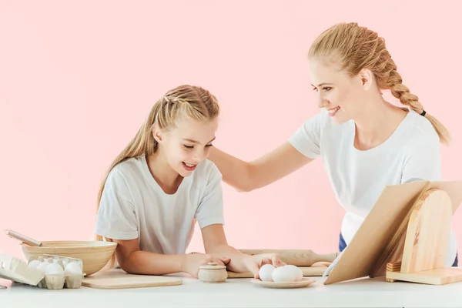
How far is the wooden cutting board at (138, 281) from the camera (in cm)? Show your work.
Opposite edges: (82, 279), (181, 279)
True size: about 19.7 cm
Apparent size = 181 - 82 = 99 px
Focal length: about 1180 px
Distance = focal length * true size / apparent size = 1180 * 19.7 / 99 = 234.8 cm
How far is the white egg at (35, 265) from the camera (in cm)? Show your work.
Opposite edges: (28, 263), (40, 263)
True size: about 2.4 cm
Apparent size = 40 - 28 = 12 px
Distance = focal length * true size / apparent size = 1180 * 2.4 / 12 = 236.0 cm
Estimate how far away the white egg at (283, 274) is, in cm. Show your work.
Opposite edges: (271, 275), (295, 276)
True size: about 4.7 cm
Apparent size = sqrt((295 - 271)^2 + (276 - 275)^2) = 24 px
Distance = focal length * true size / apparent size = 1180 * 4.7 / 24 = 231.1 cm
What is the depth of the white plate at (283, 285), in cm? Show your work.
Opposite edges: (251, 282), (316, 280)
True size: about 12.6 cm
Apparent size = sqrt((316 - 251)^2 + (282 - 280)^2) = 65 px
Distance = focal length * true size / apparent size = 1180 * 12.6 / 65 = 228.7 cm
